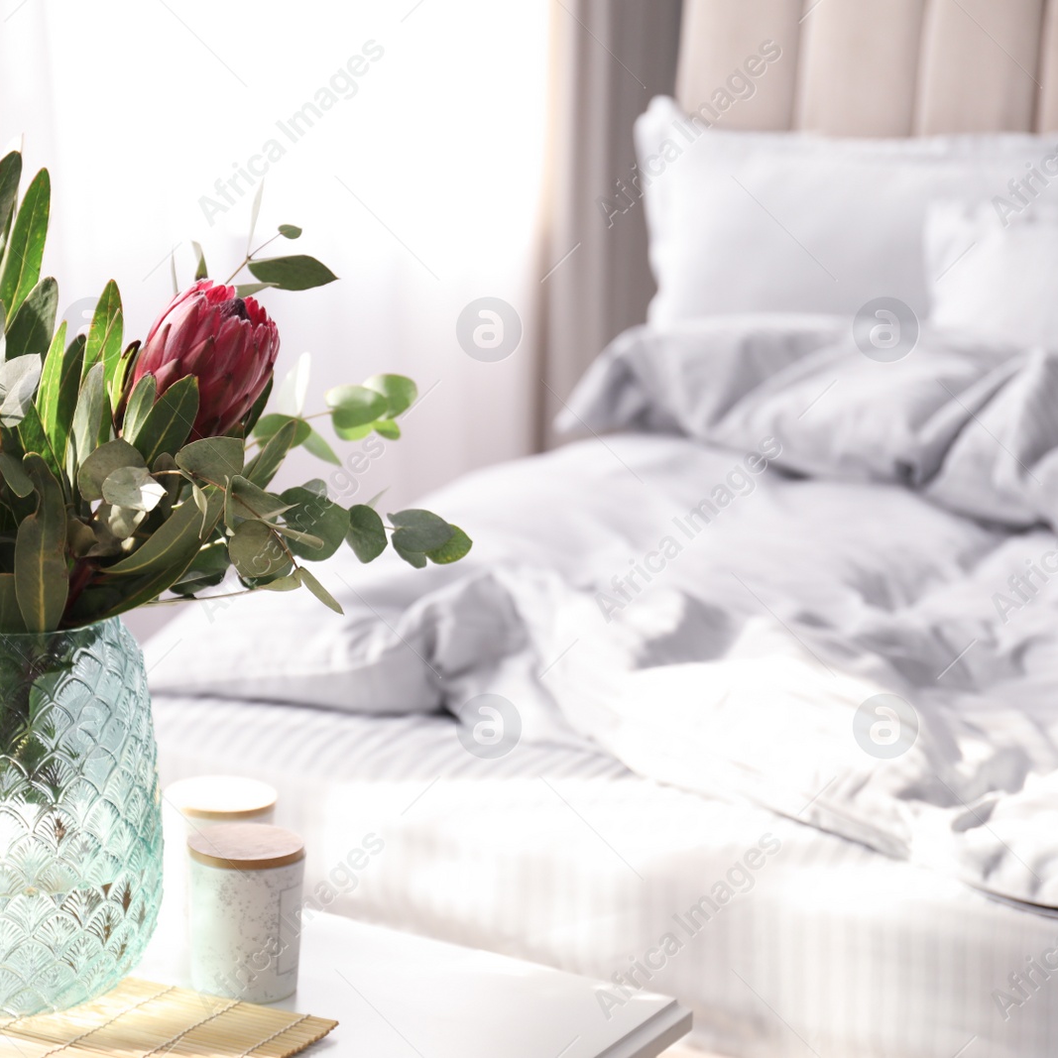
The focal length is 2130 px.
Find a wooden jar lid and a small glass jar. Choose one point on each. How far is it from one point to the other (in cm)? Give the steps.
Wooden jar lid: pixel (244, 846), depth ~ 129.2 cm
Small glass jar: pixel (246, 911), depth ~ 127.2 cm
Offset across the image ~ 3.6 cm
Depth offset = 129.2 - 127.2 = 2.0 cm
Distance = sqrt(offset across the image**2 + depth offset**2) = sqrt(3.6**2 + 2.0**2) = 4.1 cm
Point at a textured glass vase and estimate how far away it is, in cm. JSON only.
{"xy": [11, 825], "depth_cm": 114.4}
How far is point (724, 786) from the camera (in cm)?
163.4
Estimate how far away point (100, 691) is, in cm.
116.6
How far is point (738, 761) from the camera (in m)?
1.622
